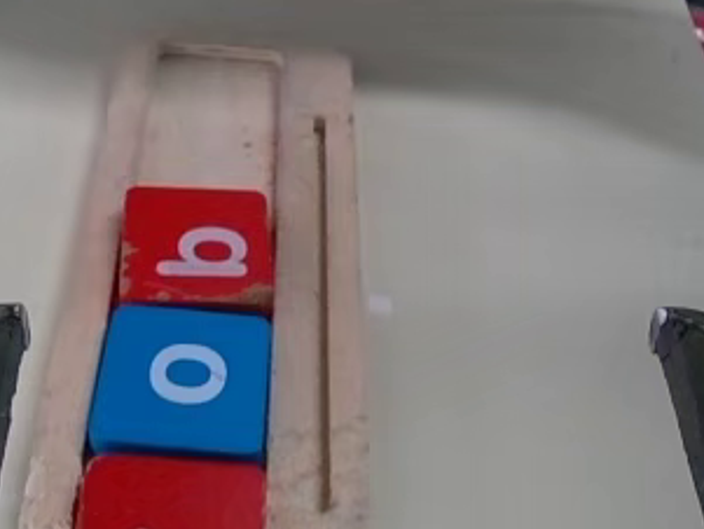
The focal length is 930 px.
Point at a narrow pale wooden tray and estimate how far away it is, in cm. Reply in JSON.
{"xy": [197, 115], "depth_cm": 22.9}
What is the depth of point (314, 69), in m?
0.241
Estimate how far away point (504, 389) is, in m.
0.182
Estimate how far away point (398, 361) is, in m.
0.185
